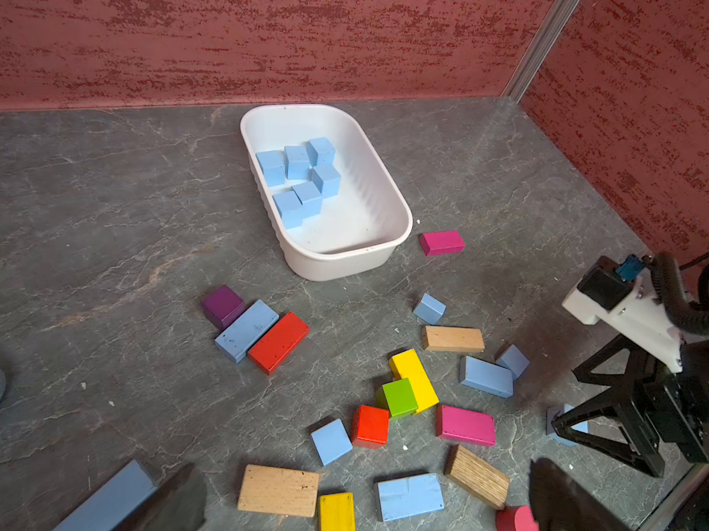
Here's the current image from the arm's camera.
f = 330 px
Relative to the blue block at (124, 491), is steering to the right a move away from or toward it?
away from
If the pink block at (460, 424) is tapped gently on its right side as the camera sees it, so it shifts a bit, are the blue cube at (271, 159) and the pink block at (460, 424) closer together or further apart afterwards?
closer together
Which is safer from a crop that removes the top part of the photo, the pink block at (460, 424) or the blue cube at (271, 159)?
the pink block
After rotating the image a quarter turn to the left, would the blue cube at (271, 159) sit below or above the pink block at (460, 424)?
below
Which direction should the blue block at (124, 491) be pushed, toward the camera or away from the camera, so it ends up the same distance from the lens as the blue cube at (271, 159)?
away from the camera
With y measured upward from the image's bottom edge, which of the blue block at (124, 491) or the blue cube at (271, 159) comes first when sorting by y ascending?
the blue block
